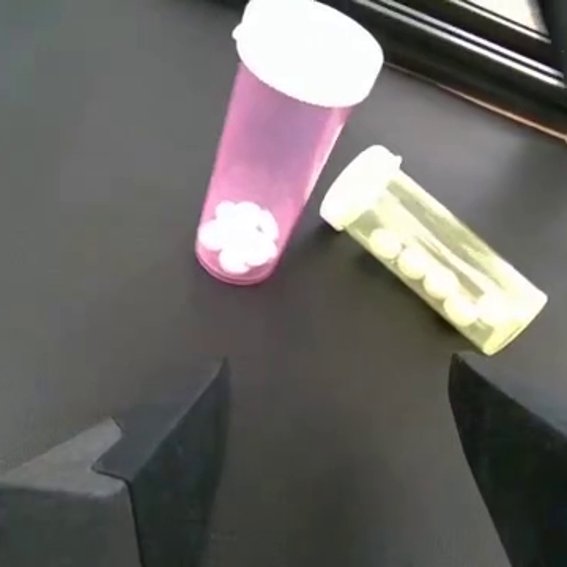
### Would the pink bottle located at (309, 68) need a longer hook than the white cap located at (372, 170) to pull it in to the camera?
No.

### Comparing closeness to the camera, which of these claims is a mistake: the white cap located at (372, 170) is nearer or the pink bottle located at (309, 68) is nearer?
The white cap is nearer.

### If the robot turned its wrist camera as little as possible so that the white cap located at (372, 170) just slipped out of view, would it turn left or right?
Left.

